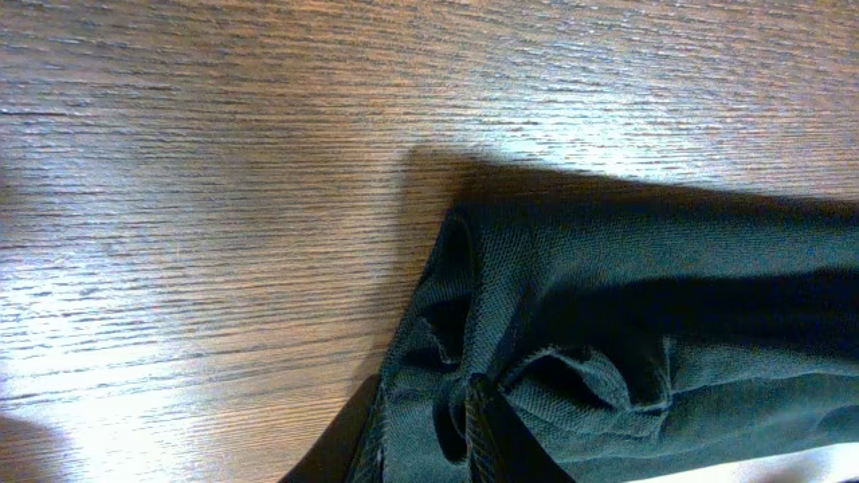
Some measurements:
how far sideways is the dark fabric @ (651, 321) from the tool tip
Maybe 67 millimetres to the right.
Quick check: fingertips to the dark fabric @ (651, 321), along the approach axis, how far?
36 millimetres or so.
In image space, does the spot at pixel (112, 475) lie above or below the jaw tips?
In the picture, the spot at pixel (112, 475) is below the jaw tips.
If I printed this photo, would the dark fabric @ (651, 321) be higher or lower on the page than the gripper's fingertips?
In the photo, the dark fabric @ (651, 321) appears higher than the gripper's fingertips.
